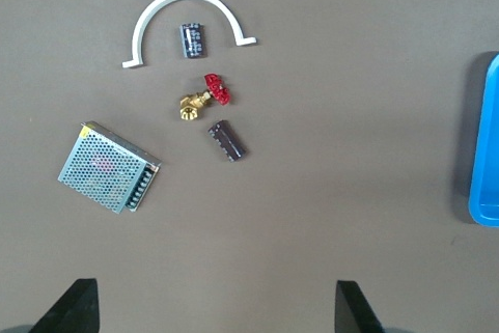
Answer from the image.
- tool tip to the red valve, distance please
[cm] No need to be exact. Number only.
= 44
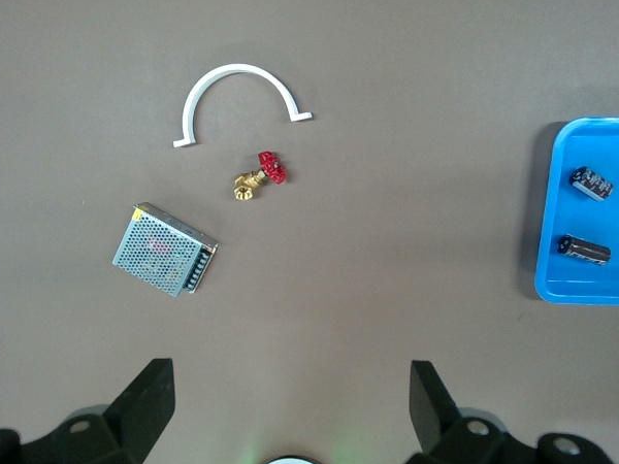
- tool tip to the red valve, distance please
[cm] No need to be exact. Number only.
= 42
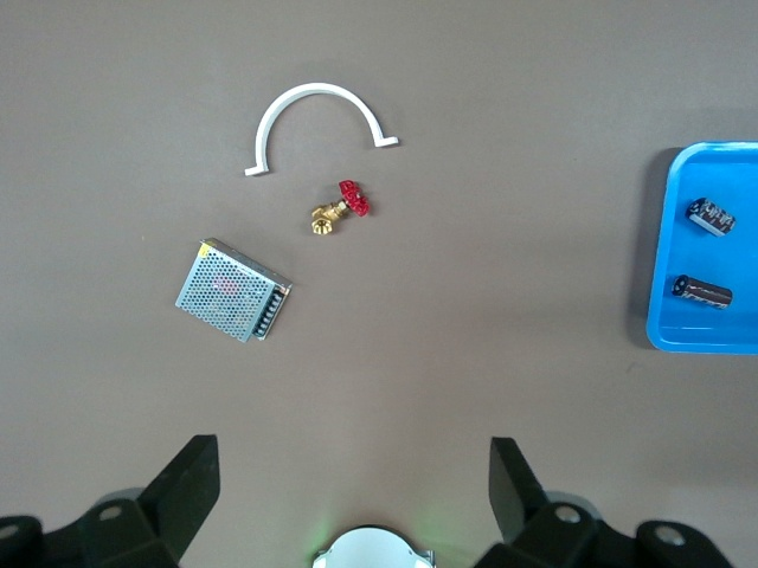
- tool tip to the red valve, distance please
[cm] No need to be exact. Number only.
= 44
